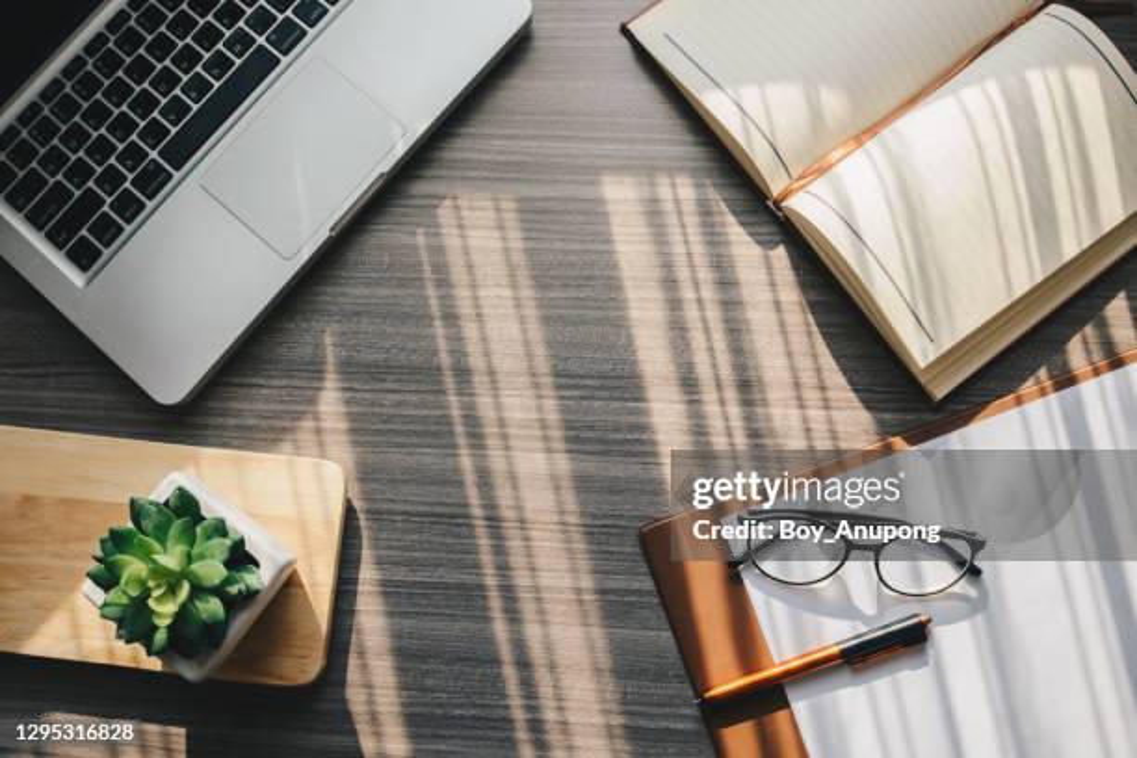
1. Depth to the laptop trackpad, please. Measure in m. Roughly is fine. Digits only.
1.06
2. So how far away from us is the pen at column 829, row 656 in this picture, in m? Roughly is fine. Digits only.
1.00
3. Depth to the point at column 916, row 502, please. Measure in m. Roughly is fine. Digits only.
1.02
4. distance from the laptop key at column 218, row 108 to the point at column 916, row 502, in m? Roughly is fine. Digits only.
0.47
